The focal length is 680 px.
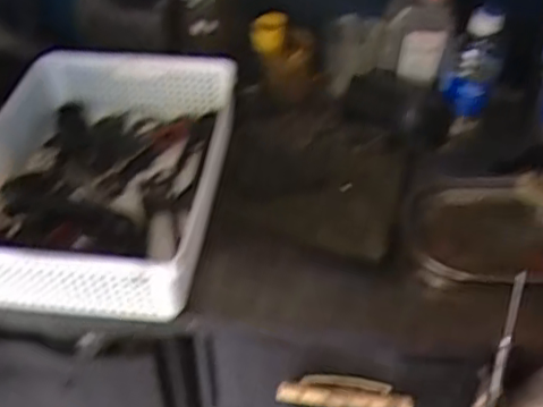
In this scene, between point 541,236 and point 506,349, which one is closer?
point 506,349

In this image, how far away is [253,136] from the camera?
2.812 ft

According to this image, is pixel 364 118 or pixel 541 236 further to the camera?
pixel 364 118

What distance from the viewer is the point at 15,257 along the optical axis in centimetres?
59.7

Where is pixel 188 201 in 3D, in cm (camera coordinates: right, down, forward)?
(-8.7, -0.2, 71.4)

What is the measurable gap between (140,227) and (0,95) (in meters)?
0.273

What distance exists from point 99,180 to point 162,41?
7.90 inches

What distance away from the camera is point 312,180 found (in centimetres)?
80.3

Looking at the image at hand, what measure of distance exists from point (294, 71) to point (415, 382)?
1.286ft

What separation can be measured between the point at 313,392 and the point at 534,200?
32.3 cm

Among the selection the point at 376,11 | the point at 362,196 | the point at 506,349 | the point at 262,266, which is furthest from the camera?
the point at 376,11

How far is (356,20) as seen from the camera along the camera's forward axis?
0.865 metres

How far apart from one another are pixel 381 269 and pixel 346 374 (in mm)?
122

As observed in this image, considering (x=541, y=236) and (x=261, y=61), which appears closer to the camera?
(x=541, y=236)

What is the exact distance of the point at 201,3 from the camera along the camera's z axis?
0.784 metres

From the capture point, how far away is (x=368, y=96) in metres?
0.858

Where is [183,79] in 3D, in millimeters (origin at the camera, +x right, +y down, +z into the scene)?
(-107, -150, 827)

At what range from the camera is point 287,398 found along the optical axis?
0.740 meters

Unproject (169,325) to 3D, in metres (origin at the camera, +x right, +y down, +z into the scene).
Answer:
(-0.098, 0.117, 0.652)

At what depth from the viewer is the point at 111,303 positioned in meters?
0.619

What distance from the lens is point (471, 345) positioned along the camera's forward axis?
67.9 centimetres

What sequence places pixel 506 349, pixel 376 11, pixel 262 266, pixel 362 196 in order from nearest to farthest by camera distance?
pixel 506 349 → pixel 262 266 → pixel 362 196 → pixel 376 11

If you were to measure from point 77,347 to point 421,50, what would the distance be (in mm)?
529
